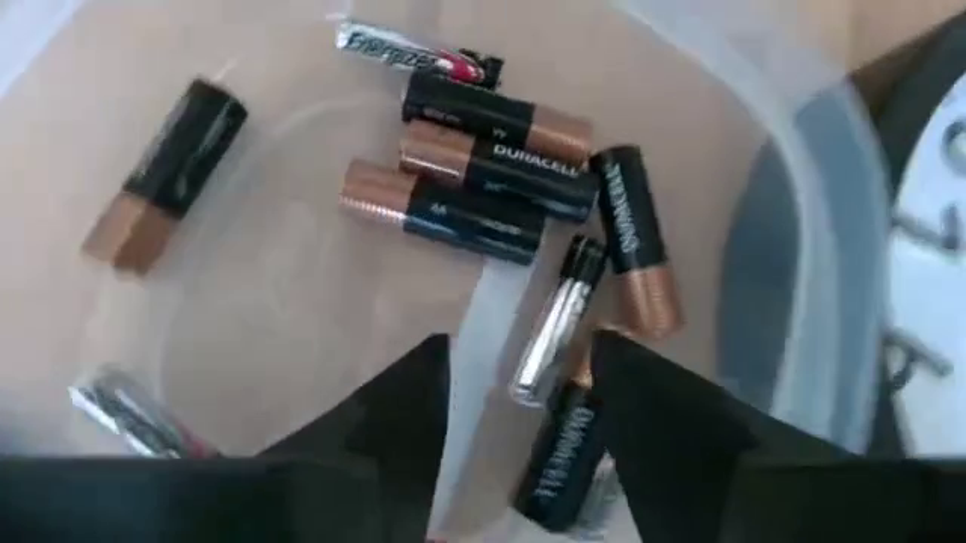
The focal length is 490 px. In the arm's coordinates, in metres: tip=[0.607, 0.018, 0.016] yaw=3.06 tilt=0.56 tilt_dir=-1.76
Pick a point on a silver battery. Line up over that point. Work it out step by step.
Silver battery: pixel (557, 320)
Going straight down, the gripper lands at: (519, 358)
Offset right in the picture ≈ 0.009 m
Offset up in the picture ≈ 0.010 m
Picture right, in the arm's axes = (cos(yaw), sin(yaw)) = (cos(3.06), sin(3.06)) = (-0.997, 0.082)
Picture up, in the arm's axes = (-sin(yaw), cos(yaw)) = (-0.082, -0.997)
Move = offset right * picture right + offset up * picture up = 0.009 * (-0.997, 0.082) + 0.010 * (-0.082, -0.997) = (-0.010, -0.009) m
New position = tip + move = (0.607, 0.018) + (-0.010, -0.009) = (0.597, 0.009) m
Length of the move = sqrt((-0.010)^2 + (-0.009)^2) = 0.013 m
Lined up before the move (within 0.02 m)? 0.013 < 0.02, so yes
